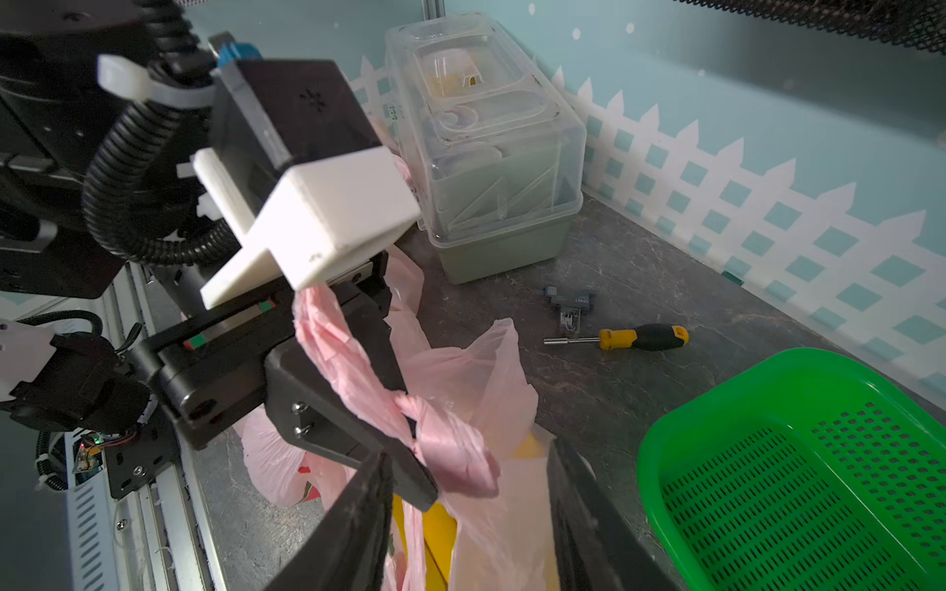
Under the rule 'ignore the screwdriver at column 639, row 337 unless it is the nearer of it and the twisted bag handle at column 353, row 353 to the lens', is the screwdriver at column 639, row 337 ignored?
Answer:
Yes
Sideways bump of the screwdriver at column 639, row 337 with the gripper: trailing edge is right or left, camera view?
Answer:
Left
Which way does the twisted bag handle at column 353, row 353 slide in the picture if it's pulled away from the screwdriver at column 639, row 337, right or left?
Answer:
Left
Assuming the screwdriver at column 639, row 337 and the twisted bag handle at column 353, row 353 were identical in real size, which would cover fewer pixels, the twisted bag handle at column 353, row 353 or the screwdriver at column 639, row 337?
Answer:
The screwdriver
